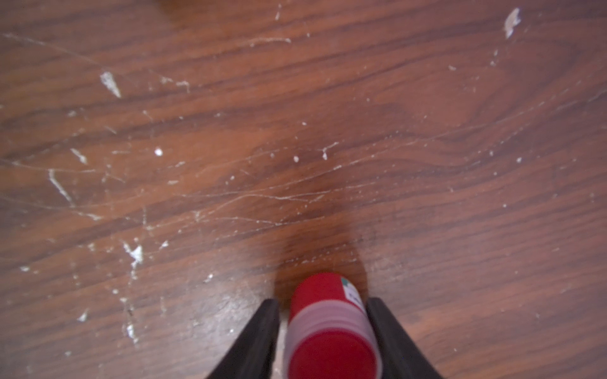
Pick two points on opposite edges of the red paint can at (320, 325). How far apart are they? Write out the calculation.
Physical span ≈ 3.0 cm
Opposite edges: (288, 325), (370, 325)
Span in the image = 370 - 288 = 82 px
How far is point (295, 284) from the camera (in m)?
0.102
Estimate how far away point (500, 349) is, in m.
0.112
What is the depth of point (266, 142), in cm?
9.4
